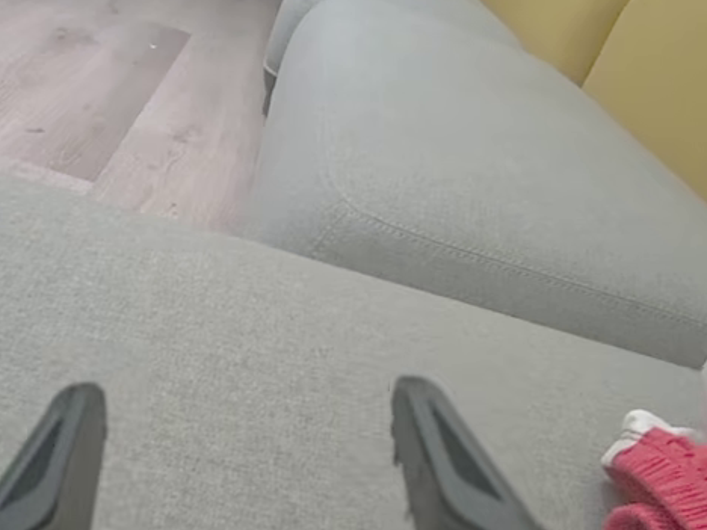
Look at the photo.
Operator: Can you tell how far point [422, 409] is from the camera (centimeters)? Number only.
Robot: 9.6
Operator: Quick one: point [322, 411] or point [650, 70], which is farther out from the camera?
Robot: point [650, 70]
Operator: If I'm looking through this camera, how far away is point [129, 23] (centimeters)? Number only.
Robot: 218.1
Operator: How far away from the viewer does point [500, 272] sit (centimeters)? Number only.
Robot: 65.8
